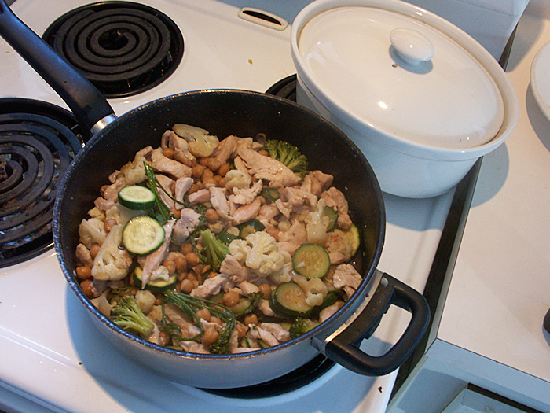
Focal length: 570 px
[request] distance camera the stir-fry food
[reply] 0.518 metres
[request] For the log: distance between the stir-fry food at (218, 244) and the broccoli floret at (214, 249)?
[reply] 0.006 metres
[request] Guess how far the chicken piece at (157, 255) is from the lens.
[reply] 0.496 metres
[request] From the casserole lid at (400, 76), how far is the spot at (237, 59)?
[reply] 0.220 metres
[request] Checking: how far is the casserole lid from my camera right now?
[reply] 0.523 metres
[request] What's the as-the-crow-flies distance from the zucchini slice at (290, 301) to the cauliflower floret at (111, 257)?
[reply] 0.159 metres
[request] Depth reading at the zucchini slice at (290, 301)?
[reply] 0.490 metres
